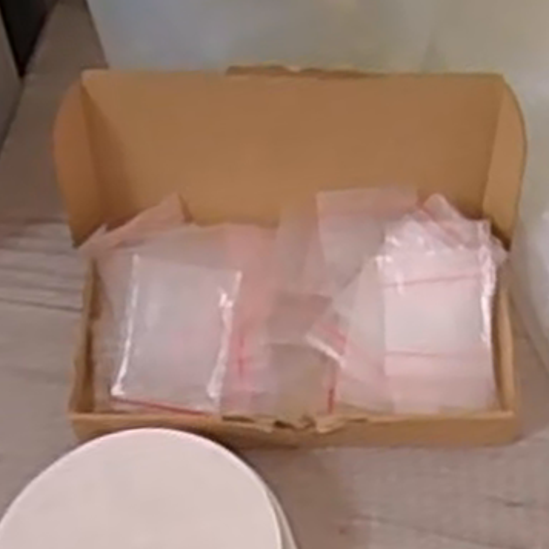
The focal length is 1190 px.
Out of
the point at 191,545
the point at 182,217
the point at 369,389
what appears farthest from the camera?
the point at 182,217

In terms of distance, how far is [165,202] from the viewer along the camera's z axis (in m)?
0.62

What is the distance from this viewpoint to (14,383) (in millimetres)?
571

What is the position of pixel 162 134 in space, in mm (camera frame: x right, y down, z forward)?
(-54, -68, 582)

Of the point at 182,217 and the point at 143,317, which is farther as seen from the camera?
the point at 182,217

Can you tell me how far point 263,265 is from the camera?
0.60 metres

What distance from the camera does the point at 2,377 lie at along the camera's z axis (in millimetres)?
574

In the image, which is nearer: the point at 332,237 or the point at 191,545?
the point at 191,545

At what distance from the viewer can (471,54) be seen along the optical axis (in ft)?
2.12

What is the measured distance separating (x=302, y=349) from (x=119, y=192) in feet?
0.41

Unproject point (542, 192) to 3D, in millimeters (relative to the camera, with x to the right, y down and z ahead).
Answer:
(137, -42, 601)

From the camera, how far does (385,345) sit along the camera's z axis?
567mm

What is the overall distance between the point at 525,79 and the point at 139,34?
0.665 feet

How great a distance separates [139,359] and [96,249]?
0.238 ft

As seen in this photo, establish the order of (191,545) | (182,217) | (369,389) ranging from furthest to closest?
(182,217) > (369,389) > (191,545)

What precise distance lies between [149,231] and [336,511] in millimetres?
177

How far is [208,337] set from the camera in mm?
564

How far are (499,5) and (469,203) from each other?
12.5 centimetres

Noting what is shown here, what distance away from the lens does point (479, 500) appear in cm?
53.8

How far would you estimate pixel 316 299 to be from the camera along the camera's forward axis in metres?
0.59

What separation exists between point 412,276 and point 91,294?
0.16 meters

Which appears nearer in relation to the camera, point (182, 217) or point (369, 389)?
point (369, 389)

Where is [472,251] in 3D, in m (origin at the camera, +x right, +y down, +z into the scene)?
(0.097, -0.011, 0.574)
